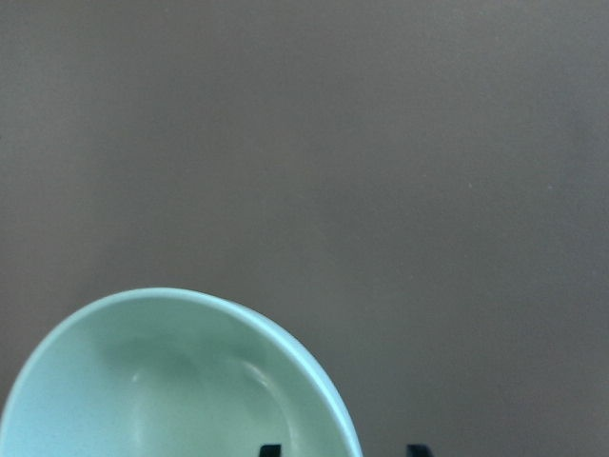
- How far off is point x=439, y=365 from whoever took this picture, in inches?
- 6.9 in
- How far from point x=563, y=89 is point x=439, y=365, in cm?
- 11.8 cm
